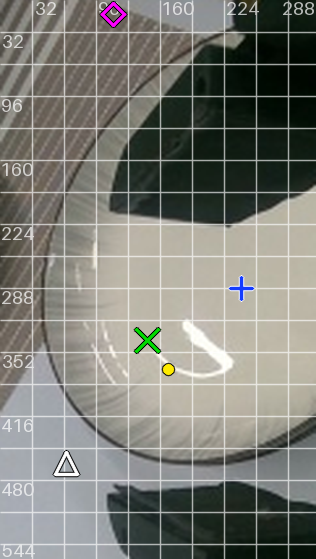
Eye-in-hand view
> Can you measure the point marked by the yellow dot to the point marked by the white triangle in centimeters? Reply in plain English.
About 8.8 centimetres apart.
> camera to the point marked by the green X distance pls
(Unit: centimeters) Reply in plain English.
That's 26.4 centimetres.
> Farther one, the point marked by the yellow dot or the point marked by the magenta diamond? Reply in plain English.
The point marked by the magenta diamond is deeper.
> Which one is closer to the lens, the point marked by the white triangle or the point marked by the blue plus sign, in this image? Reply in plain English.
Going with the point marked by the blue plus sign.
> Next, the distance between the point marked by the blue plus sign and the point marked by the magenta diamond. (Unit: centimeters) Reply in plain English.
roughly 22.6 centimetres
